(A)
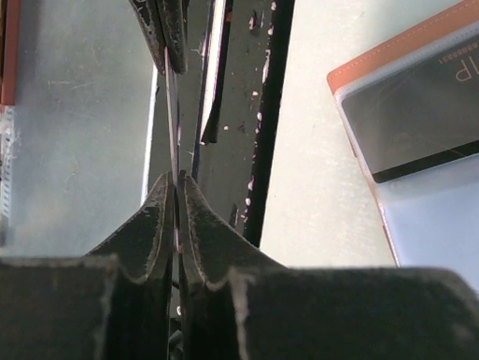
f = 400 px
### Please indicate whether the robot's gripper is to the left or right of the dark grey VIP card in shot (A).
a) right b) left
b

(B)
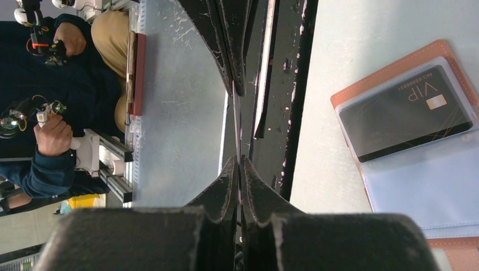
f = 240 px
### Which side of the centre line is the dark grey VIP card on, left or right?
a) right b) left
a

